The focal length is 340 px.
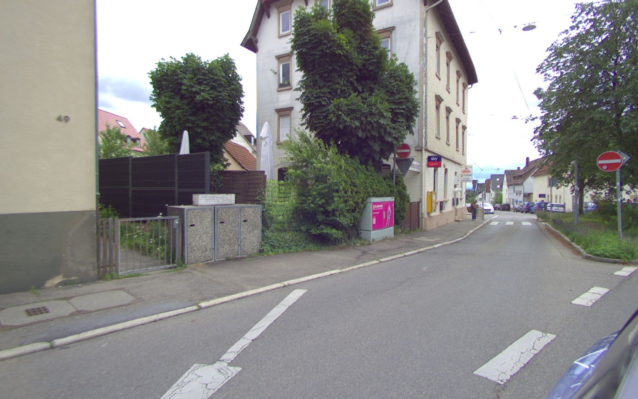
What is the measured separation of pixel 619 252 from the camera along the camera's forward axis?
829cm

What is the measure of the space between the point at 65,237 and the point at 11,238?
0.70 meters

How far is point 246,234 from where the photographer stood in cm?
849

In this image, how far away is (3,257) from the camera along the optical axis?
5.04m

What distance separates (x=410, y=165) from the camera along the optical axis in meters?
15.4

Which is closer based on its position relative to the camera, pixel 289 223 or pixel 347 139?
pixel 289 223

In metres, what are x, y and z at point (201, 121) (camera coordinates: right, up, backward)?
(-6.25, 3.99, -17.78)

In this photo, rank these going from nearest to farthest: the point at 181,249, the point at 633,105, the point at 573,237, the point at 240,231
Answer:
the point at 181,249 < the point at 240,231 < the point at 573,237 < the point at 633,105

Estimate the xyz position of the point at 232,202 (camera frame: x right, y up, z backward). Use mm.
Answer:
(-2567, -88, -9950)

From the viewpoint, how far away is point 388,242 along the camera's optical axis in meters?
11.5

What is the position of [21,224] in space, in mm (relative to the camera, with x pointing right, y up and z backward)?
(-4653, -379, -5225)

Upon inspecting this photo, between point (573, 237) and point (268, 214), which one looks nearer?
point (268, 214)

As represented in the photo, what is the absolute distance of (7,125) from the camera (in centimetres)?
507

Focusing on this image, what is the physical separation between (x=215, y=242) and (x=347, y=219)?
13.7 ft

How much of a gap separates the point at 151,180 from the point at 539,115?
19504 mm

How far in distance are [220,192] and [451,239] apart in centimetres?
899

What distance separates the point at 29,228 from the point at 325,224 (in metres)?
7.12

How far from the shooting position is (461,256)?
30.5 feet

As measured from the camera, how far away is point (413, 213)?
16068 millimetres

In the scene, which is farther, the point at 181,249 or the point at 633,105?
the point at 633,105

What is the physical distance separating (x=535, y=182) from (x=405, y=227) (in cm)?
7605

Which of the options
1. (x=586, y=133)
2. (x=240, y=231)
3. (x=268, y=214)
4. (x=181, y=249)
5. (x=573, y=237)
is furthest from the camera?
(x=586, y=133)

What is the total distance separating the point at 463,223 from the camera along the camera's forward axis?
21.3m
